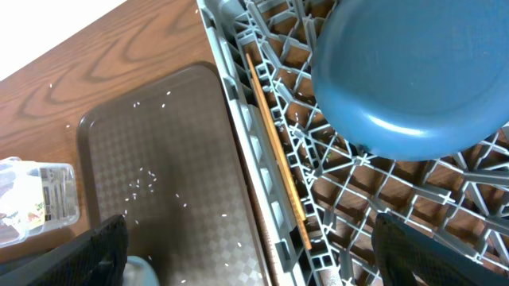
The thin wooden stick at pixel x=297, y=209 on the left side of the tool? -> no
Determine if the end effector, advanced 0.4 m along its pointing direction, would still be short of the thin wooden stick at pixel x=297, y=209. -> no
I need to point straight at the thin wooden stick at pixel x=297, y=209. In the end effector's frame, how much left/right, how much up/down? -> right by 0.056 m / down by 0.141 m
